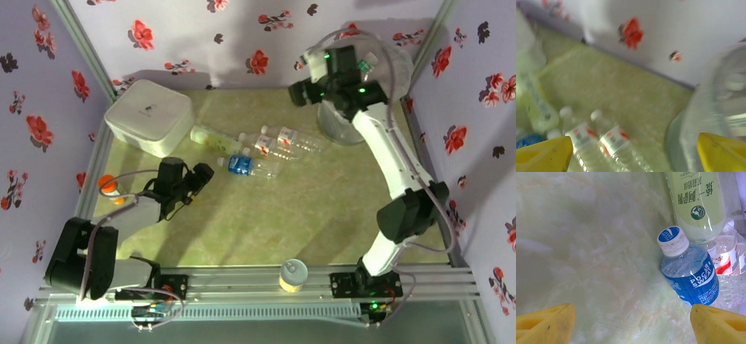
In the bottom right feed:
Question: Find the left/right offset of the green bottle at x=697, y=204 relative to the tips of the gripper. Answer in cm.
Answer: Centering the tool tip on the green bottle at x=697, y=204 calls for a sideways translation of 7.4 centimetres to the right.

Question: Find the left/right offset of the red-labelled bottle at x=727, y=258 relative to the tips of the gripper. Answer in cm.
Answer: Centering the tool tip on the red-labelled bottle at x=727, y=258 calls for a sideways translation of 15.7 centimetres to the right.

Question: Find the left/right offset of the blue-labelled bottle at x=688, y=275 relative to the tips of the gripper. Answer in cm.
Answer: Centering the tool tip on the blue-labelled bottle at x=688, y=275 calls for a sideways translation of 6.3 centimetres to the right.

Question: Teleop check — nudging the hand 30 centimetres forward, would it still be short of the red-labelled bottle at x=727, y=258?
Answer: No.

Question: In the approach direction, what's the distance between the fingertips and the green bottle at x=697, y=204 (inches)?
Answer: The gripper's remaining advance to be level with the green bottle at x=697, y=204 is 4.1 inches.

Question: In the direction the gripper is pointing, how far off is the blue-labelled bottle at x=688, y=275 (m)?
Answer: The blue-labelled bottle at x=688, y=275 lies ahead of the gripper tips, along the gripper axis, by 0.062 metres.

